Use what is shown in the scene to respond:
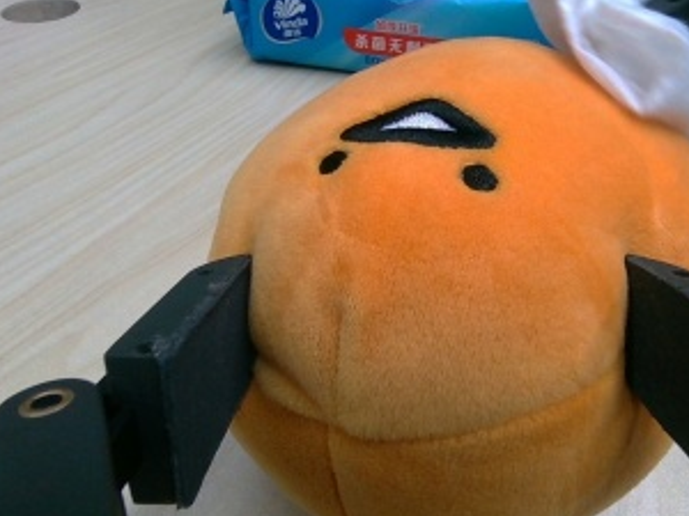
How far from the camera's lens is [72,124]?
266mm

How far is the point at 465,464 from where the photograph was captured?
68 millimetres

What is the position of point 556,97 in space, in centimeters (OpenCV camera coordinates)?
(4.0, -3.0, 8.9)

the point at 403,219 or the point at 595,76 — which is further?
the point at 595,76

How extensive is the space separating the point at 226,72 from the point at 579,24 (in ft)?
0.81

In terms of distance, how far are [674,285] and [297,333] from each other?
5.7 cm

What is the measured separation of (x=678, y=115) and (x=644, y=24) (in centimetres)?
2.3

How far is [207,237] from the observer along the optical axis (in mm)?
207

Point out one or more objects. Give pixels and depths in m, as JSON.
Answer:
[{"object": "plush", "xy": [455, 287], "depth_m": 0.068}]

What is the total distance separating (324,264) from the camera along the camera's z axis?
0.07m

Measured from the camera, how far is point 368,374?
0.224 feet

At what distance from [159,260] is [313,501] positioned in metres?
0.14

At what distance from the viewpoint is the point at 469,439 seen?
6.7 centimetres

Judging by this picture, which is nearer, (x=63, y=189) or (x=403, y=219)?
(x=403, y=219)

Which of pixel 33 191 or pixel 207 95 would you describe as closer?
pixel 33 191

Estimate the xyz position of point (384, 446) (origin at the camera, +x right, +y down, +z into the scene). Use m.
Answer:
(0.006, 0.027, 0.071)

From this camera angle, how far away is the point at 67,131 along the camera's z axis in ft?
0.86

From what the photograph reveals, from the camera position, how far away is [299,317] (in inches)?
2.95
